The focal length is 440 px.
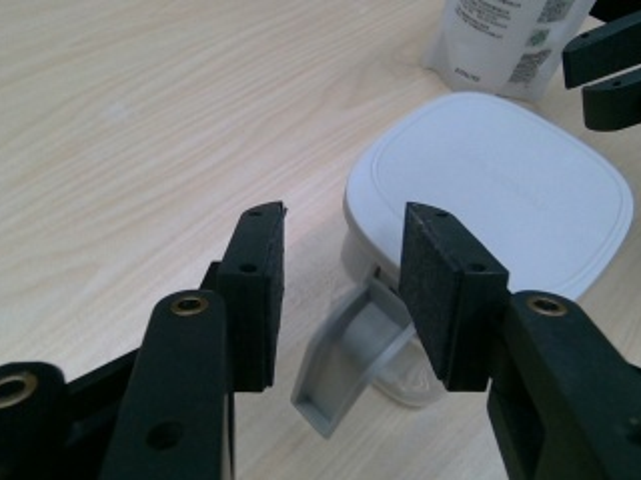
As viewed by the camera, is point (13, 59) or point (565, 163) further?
point (13, 59)

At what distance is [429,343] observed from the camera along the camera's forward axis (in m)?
0.091

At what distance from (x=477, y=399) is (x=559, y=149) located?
0.127 meters

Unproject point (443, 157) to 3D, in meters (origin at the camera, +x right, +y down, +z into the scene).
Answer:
(0.039, -0.026, 0.138)

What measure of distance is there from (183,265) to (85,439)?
182mm

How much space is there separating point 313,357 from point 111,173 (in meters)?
0.200

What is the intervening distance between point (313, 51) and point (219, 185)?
0.526ft

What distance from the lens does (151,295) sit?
22.6 centimetres

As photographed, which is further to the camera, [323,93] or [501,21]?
[323,93]

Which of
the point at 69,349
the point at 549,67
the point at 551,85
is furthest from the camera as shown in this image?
the point at 551,85

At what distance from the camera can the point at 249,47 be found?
353 millimetres

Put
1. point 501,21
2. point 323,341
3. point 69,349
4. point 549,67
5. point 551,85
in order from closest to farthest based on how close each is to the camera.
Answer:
point 323,341 → point 69,349 → point 501,21 → point 549,67 → point 551,85

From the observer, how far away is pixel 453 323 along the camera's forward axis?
0.080 metres

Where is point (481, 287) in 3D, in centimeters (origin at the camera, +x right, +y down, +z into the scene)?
(2.9, 0.8, 7.7)

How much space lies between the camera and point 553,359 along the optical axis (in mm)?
62

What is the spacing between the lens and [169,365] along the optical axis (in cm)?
6.0

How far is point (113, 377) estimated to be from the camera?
0.224 feet

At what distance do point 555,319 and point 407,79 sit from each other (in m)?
0.314

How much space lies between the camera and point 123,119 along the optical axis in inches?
11.62

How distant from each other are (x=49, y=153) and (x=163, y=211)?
0.089m

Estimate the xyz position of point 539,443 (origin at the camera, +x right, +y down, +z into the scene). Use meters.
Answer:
(0.034, 0.032, 0.068)

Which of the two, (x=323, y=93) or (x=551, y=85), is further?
(x=551, y=85)

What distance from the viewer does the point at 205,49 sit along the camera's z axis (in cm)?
34.7
